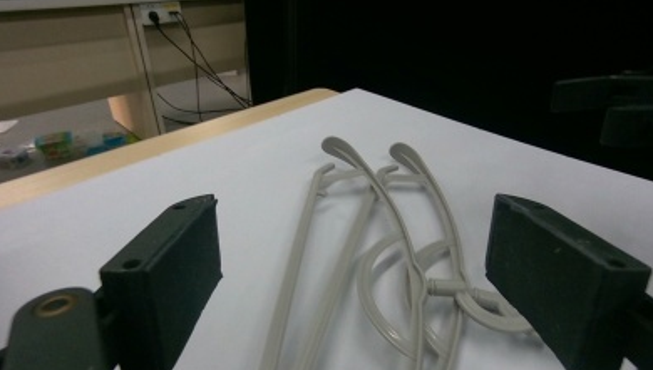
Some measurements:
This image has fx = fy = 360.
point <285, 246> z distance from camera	0.335 meters
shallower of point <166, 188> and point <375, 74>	point <166, 188>
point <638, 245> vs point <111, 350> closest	point <111, 350>
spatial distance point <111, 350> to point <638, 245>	0.450 meters
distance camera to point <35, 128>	1.925 meters
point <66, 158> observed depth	1.734 meters
